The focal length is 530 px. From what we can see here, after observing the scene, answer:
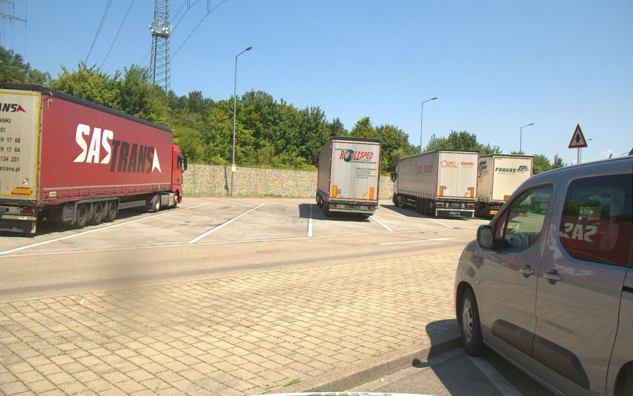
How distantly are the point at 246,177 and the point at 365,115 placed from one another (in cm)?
2556

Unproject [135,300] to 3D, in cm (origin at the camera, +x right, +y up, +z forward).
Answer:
(-234, -126, 668)

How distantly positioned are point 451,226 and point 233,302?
21.5 meters

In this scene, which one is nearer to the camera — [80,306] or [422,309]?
[80,306]

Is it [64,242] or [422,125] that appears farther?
[422,125]

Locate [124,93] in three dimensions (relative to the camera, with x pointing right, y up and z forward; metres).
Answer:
(-16.31, 8.02, 44.11)

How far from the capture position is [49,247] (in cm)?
1322

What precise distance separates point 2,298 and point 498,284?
6.32 metres

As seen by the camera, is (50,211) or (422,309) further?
(50,211)

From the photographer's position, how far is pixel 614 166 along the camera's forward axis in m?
3.25

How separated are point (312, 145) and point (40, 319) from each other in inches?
2140

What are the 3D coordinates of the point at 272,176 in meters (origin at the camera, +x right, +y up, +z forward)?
(-4.88, 1.73, 52.35)

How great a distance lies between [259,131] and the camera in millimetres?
55573

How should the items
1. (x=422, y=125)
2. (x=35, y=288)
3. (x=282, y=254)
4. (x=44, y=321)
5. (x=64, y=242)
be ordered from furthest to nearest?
(x=422, y=125) > (x=64, y=242) > (x=282, y=254) > (x=35, y=288) > (x=44, y=321)

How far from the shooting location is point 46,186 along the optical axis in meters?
15.0

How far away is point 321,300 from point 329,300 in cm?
10

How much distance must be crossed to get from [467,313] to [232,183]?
142 ft

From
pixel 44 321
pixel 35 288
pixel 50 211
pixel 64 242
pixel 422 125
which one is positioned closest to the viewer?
pixel 44 321

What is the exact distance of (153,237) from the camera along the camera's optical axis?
1639 centimetres

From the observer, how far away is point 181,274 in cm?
942

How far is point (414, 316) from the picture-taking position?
247 inches

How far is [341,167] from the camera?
87.4ft

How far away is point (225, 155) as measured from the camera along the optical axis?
51192 millimetres
